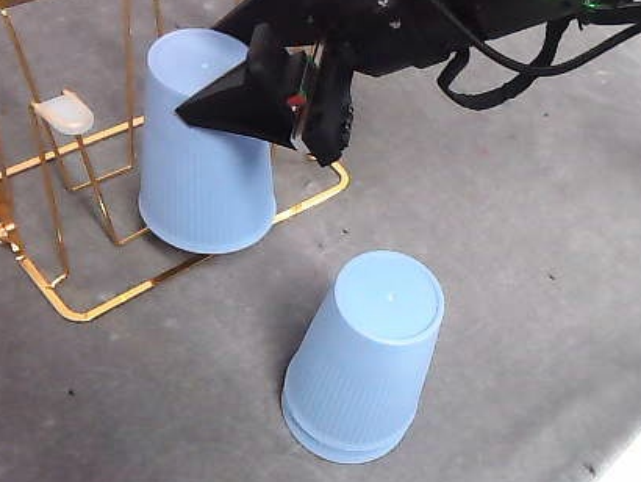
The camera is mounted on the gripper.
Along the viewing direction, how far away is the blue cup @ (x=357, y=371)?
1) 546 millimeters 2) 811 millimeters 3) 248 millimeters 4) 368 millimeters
4
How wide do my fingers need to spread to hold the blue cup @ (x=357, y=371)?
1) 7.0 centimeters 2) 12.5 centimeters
1
